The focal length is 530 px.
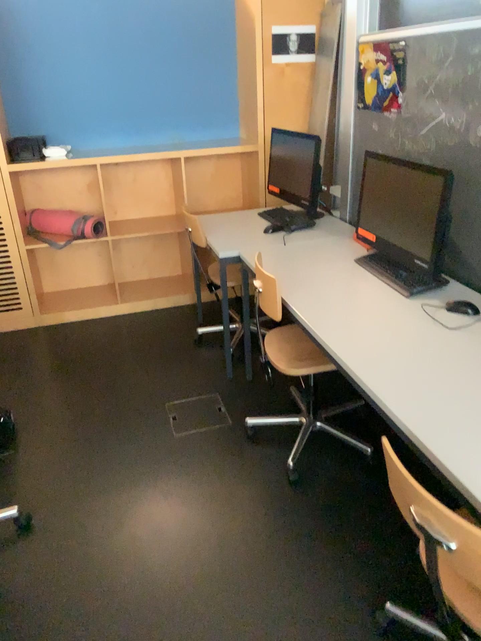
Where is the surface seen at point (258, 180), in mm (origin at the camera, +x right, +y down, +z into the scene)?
(133, -953, 3809)

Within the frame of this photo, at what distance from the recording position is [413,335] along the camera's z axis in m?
1.73

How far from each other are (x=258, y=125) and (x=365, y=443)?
2274 millimetres

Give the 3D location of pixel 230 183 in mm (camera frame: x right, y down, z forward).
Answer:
(-67, -983, 4004)

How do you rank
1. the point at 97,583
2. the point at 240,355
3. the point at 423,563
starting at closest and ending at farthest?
the point at 423,563 → the point at 97,583 → the point at 240,355

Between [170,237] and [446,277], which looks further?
[170,237]

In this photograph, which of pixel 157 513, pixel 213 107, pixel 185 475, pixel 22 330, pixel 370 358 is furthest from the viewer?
pixel 213 107

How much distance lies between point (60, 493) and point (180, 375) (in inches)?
39.4

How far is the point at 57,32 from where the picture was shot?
3402 millimetres

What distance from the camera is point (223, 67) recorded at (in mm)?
3777

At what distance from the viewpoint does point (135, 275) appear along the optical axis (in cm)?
412

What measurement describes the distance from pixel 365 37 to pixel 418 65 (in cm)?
43

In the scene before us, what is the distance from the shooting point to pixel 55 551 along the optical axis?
1.89m

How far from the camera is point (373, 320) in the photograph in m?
1.84

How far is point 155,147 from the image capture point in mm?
3822

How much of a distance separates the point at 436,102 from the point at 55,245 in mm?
2612

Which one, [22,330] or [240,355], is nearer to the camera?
[240,355]

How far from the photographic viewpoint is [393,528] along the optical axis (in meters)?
1.92

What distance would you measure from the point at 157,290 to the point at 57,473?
1950mm

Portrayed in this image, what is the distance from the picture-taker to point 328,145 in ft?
11.7

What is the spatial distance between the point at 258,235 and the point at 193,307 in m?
1.04

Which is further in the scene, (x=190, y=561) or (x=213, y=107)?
(x=213, y=107)

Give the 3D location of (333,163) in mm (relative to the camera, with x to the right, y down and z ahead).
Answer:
(631, -1016, 3586)
